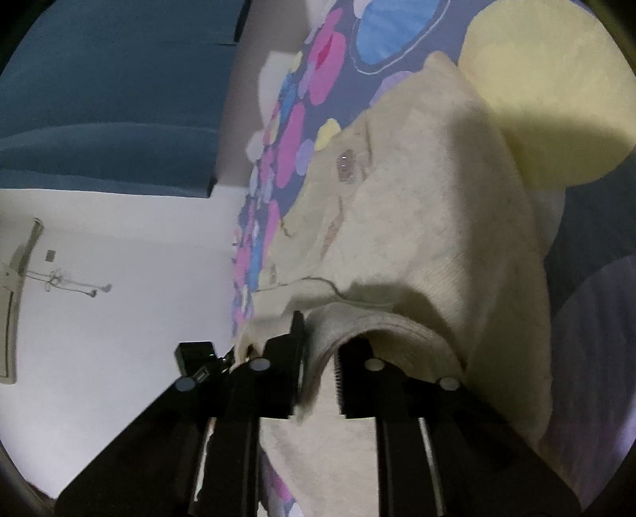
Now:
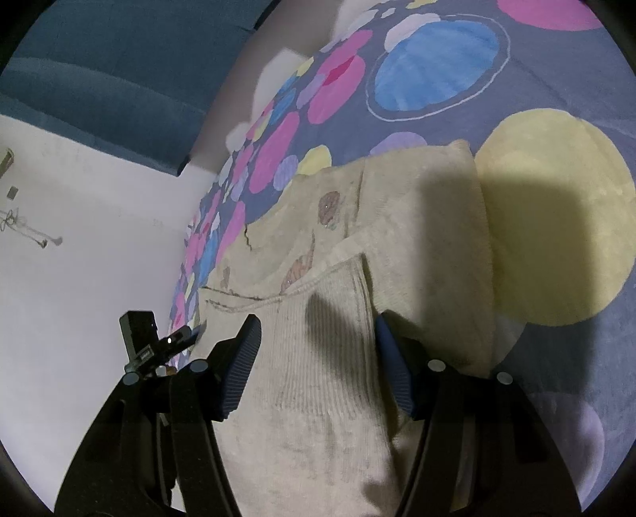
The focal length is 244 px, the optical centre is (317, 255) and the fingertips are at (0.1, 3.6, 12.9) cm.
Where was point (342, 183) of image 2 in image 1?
[352, 139]
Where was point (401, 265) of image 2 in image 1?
[420, 181]
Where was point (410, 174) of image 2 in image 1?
[407, 100]
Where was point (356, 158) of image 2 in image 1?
[359, 113]
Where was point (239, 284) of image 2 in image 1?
[285, 273]
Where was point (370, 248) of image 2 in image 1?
[388, 180]
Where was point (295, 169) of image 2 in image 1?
[312, 150]
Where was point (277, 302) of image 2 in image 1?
[319, 272]
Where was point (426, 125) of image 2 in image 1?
[409, 60]
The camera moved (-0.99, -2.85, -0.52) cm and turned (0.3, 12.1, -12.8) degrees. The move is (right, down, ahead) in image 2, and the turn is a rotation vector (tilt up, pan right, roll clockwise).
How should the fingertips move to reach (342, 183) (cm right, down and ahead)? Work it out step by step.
Same point in image 1: (352, 139)
Lens distortion: too large to triangulate
Depth: about 18.2 cm
Right of the camera: about 2.0 cm
Down from the camera: about -5.5 cm
Offset = (right, down, depth) - fingertips = (2.0, -5.5, 18.2) - (0.1, 3.6, 12.9) = (1.9, -9.1, 5.3) cm
Between the fingers? no
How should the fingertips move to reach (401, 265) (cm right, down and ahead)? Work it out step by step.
Same point in image 1: (420, 181)
Lens distortion: large, but it has little effect on this depth
Without the rotation = (420, 181) rotated by (-0.3, -12.1, 12.8) degrees = (376, 205)
Shift in y = 205 - 265 = -60 px
Pixels from centre = 205 - 255 = -50 px
Depth = (focal length * move down - pixels from centre * move ahead) / shift = (244 * (-2.85) - (-50) * (-0.52)) / (-60) = (-695.4 - 26) / (-60) = -721.4 / (-60) = 12.0 cm
Right of the camera: about 4.3 cm
Down from the camera: about 0.5 cm
Offset = (right, down, depth) - fingertips = (4.3, 0.5, 12.0) - (0.1, 3.6, 12.9) = (4.2, -3.1, -0.9) cm
Between the fingers? no
